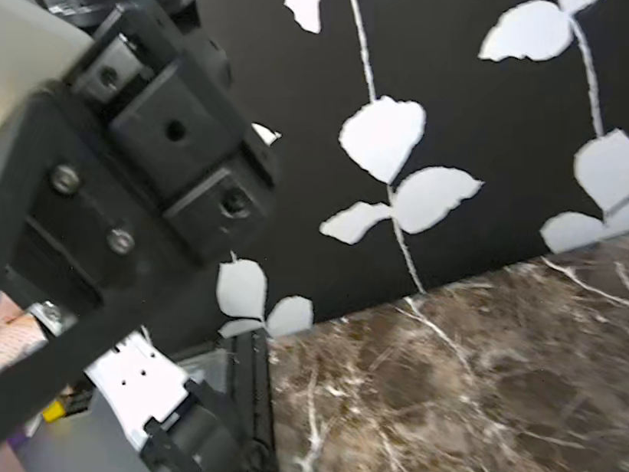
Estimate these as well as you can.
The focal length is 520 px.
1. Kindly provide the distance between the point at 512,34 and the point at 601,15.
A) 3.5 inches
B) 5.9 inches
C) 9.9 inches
A) 3.5 inches
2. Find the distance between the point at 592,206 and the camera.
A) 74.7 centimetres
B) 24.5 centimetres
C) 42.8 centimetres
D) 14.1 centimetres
A) 74.7 centimetres
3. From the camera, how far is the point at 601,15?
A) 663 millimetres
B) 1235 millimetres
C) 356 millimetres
A) 663 millimetres
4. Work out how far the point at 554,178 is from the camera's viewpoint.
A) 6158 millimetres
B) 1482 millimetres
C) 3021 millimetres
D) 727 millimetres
D) 727 millimetres
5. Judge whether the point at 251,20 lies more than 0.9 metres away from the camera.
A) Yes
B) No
B) No
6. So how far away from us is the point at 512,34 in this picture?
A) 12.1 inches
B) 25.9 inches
B) 25.9 inches
